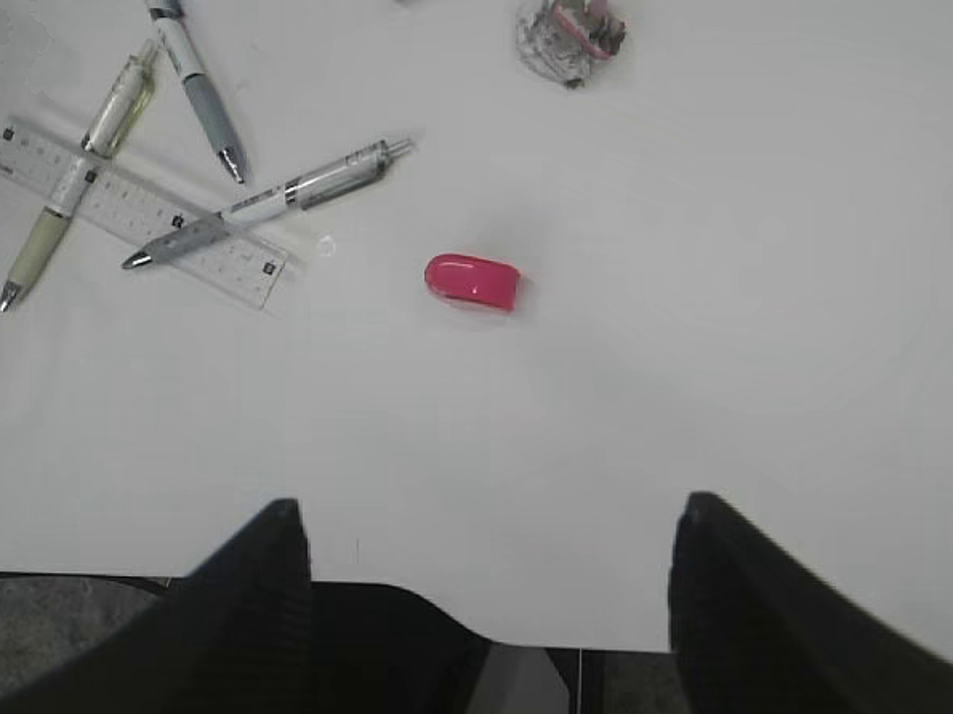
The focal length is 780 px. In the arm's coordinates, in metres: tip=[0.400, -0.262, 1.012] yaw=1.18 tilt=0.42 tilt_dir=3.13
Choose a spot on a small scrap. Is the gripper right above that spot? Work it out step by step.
Small scrap: at (566, 36)
Going straight down, the gripper lands at: (559, 394)
Offset right in the image ≈ 0.003 m
Offset up in the image ≈ 0.151 m
Image right, in the arm's axes = (cos(yaw), sin(yaw)) = (cos(1.18), sin(1.18)) = (0.381, 0.925)
Image up, in the arm's axes = (-sin(yaw), cos(yaw)) = (-0.925, 0.381)
Move = offset right * image right + offset up * image up = 0.003 * (0.381, 0.925) + 0.151 * (-0.925, 0.381) = (-0.139, 0.060) m
New position = tip + move = (0.400, -0.262) + (-0.139, 0.060) = (0.261, -0.202) m
Distance to move = sqrt((-0.139)^2 + 0.060^2) = 0.151 m
Lined up (within 0.02 m)? 0.151 >= 0.02, so no
